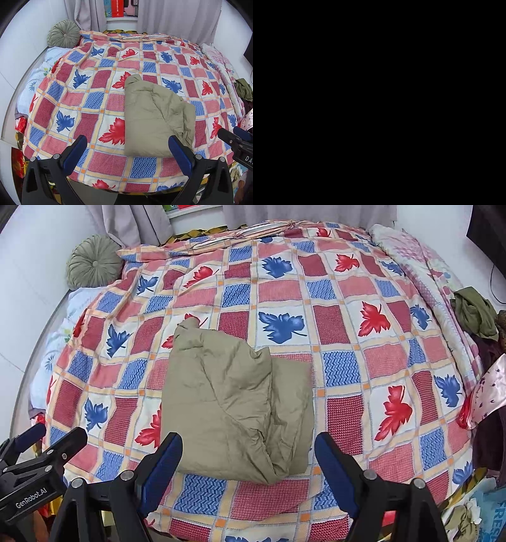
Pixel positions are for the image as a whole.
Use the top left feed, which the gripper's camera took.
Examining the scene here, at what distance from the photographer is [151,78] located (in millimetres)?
586

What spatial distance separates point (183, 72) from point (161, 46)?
0.33 m

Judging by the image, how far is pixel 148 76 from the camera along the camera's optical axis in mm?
592

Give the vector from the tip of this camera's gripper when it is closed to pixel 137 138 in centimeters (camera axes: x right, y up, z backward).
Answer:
(3.3, -6.8, -18.5)

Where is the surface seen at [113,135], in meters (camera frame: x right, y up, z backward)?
(-0.062, -0.123, -0.413)

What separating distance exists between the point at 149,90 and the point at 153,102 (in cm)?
5.4

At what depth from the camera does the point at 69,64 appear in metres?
0.52

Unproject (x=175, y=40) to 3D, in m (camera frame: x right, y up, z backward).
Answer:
(0.502, 0.711, -0.759)

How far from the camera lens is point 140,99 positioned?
37.3 centimetres

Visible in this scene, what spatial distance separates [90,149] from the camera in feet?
1.24

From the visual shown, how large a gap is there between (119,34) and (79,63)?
19.22 inches

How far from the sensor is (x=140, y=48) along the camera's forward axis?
68.9cm

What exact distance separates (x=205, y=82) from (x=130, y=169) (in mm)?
759

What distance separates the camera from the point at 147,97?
1.222ft

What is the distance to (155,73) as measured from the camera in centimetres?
60.4

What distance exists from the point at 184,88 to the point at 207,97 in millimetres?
196

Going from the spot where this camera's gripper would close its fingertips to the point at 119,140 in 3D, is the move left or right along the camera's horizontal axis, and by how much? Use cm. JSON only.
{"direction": "left", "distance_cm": 3.6}

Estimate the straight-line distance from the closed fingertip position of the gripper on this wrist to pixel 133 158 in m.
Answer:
0.29

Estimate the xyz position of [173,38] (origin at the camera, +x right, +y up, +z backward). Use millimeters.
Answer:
(504, 758, -778)

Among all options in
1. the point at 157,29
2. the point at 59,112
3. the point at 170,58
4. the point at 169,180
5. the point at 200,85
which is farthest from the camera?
the point at 157,29

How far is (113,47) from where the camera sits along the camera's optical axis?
0.66 metres

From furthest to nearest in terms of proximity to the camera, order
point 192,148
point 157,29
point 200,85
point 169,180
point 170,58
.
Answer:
point 157,29 > point 170,58 > point 200,85 > point 192,148 > point 169,180

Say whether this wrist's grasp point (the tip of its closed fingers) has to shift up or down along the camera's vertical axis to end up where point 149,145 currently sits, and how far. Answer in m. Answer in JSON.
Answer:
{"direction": "down", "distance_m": 0.086}

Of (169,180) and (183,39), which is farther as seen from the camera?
(183,39)

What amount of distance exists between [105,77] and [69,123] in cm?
33.1

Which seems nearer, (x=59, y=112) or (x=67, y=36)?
(x=59, y=112)

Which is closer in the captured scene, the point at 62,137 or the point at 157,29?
the point at 62,137
